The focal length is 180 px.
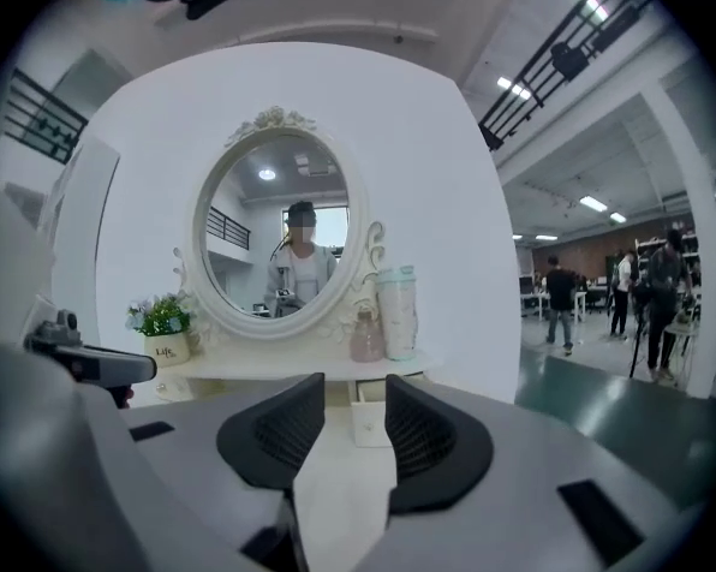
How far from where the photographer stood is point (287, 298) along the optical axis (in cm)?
44.8

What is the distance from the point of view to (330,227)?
46.5cm

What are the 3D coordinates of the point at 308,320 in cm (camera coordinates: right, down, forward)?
(-11.8, 8.1, 41.8)

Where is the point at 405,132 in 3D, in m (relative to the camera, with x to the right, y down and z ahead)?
(0.154, -0.498, 0.481)

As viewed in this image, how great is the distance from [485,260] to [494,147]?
3.409 m

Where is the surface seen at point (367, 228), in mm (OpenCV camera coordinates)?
(22, -140, 435)

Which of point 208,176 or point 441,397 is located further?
point 208,176

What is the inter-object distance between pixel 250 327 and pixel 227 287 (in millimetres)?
136

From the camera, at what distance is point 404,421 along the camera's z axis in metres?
0.084

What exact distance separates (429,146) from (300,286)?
59.9 cm

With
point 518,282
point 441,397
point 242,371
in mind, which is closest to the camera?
point 441,397

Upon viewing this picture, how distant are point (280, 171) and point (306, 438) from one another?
0.611m

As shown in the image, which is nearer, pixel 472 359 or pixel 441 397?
pixel 441 397

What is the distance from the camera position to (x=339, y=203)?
466 mm

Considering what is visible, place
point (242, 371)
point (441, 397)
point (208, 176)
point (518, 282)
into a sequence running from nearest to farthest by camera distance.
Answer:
point (441, 397) → point (242, 371) → point (208, 176) → point (518, 282)

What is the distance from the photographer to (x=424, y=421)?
0.068 m

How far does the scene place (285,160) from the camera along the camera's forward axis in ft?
1.530

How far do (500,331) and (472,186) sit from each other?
484mm

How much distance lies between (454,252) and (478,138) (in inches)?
21.38

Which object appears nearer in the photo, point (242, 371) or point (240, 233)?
point (242, 371)

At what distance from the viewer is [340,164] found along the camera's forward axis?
1.428 ft

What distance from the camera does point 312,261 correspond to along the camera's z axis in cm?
46.3

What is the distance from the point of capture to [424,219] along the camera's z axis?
18.48 inches
